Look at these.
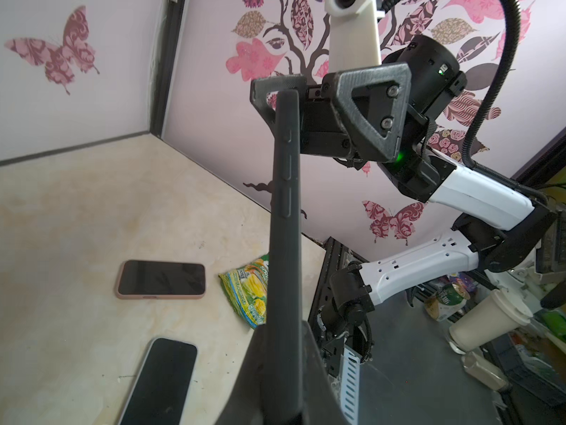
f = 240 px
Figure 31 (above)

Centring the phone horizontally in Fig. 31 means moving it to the right.
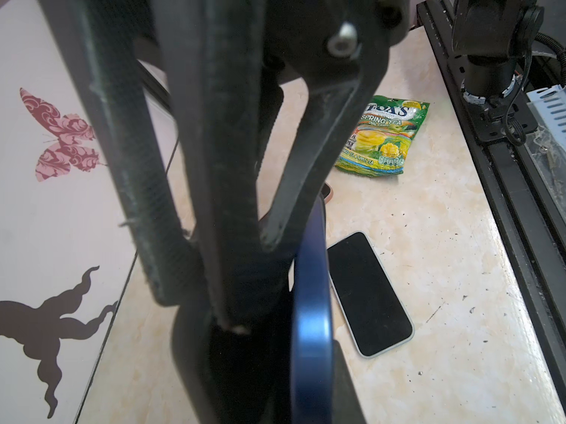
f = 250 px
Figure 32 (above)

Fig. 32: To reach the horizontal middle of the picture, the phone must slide left.
